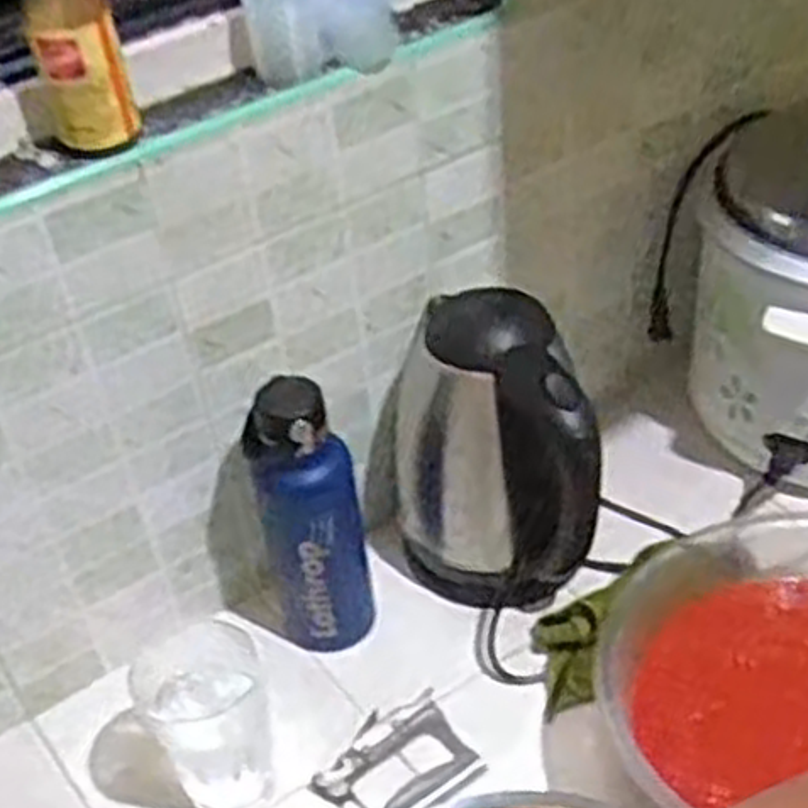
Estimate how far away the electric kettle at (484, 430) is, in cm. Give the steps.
Endpoints: (484, 287), (484, 609)
Physical size: about 24.4 cm
Size in the image = 609 - 287 = 322 px
Focal length: about 1220 px
Distance from the camera = focal length * physical size / size in the image = 1220 * 24.4 / 322 = 92.4 cm
